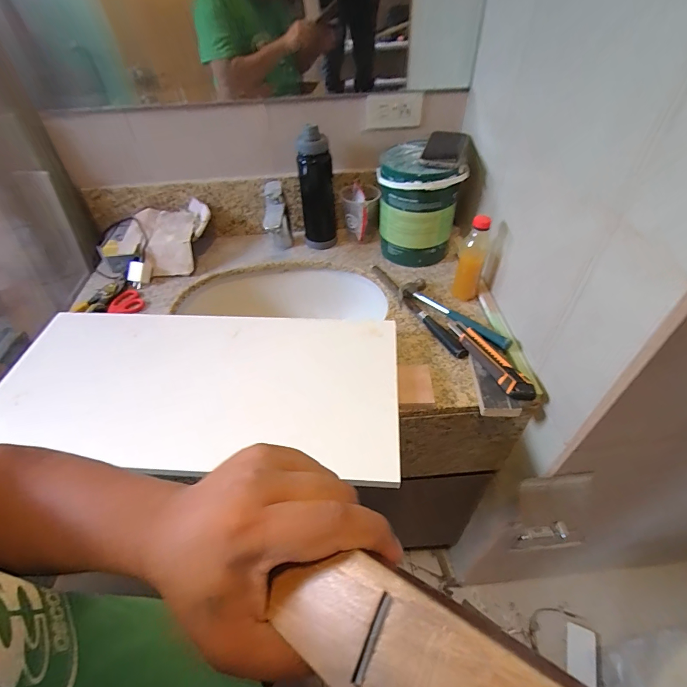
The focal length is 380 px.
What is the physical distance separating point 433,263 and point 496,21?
0.45 metres

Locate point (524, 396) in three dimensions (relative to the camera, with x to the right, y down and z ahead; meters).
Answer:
(0.283, 0.083, 0.590)

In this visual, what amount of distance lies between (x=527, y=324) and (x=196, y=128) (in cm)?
85.0

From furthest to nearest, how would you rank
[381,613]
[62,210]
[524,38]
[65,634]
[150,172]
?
[150,172] > [62,210] > [524,38] > [65,634] > [381,613]

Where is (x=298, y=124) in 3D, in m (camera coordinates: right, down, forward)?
(-0.106, -0.512, 0.883)

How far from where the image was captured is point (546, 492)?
0.65 meters

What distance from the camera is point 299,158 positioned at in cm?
82.6

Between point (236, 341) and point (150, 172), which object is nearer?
point (236, 341)

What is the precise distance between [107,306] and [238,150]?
504 millimetres

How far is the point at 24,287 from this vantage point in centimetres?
89.1

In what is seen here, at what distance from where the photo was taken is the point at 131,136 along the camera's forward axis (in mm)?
912

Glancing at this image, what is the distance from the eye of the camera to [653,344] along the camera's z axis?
398mm

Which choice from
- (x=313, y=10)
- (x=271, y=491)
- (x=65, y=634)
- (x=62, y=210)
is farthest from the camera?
(x=313, y=10)

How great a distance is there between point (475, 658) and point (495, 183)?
0.78 meters

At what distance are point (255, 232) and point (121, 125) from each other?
37.3 centimetres

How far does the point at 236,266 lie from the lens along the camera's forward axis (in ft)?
3.06

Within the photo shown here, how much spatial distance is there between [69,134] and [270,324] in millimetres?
643

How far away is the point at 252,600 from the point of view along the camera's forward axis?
17.8 cm

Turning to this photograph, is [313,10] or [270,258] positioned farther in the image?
[313,10]

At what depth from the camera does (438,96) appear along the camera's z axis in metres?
0.82

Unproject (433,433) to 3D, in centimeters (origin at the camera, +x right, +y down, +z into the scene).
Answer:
(15.9, 15.9, 67.0)

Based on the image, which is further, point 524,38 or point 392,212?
point 392,212

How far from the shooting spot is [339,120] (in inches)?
32.74
